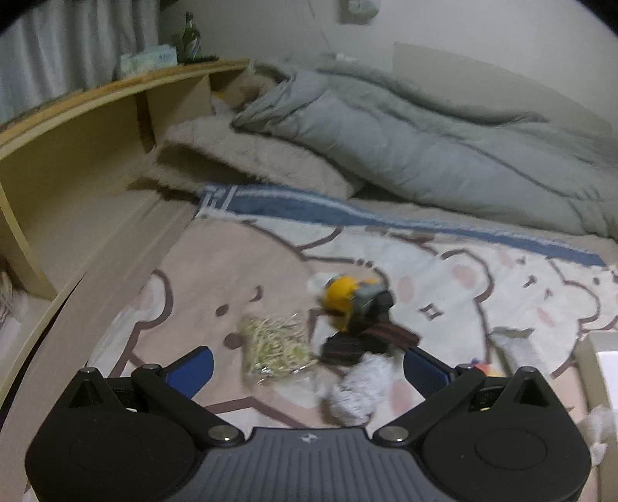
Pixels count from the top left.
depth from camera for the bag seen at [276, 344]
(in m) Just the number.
0.320
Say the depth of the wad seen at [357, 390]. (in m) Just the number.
0.268
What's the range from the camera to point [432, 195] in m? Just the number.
0.600
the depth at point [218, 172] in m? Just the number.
0.563
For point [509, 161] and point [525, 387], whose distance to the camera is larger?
point [509, 161]
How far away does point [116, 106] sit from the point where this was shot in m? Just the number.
0.617
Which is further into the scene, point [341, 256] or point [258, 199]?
point [258, 199]
